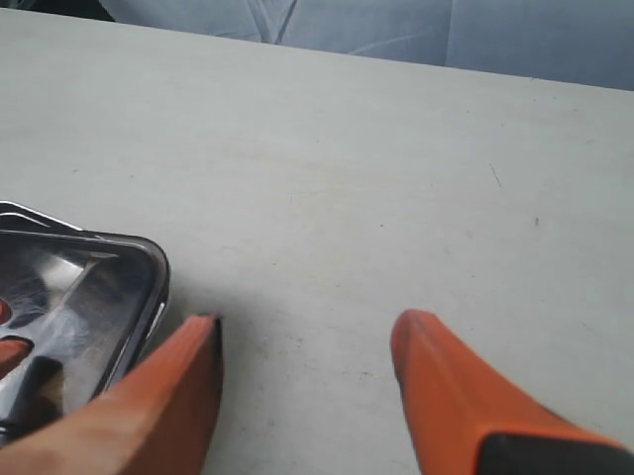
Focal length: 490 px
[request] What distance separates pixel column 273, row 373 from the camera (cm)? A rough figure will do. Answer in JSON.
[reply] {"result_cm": 38}
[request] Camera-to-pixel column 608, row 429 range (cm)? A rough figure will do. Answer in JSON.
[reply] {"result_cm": 34}
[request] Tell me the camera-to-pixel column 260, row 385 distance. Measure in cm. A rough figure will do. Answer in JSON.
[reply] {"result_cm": 38}
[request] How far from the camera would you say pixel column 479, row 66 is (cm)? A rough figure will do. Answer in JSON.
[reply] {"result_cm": 62}
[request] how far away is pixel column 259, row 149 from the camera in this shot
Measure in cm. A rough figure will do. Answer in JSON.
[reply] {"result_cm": 51}
